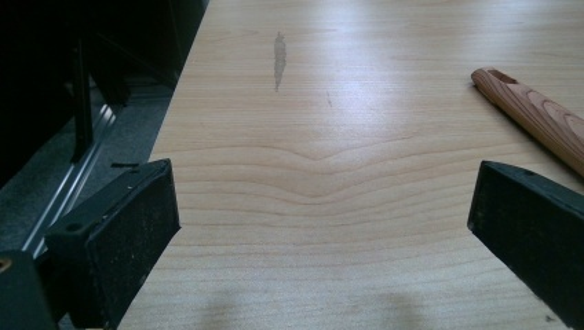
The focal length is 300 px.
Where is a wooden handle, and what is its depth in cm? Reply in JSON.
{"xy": [537, 113], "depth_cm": 16.6}
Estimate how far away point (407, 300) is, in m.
0.11
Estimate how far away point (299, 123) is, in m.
0.18
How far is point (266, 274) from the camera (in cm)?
12.0
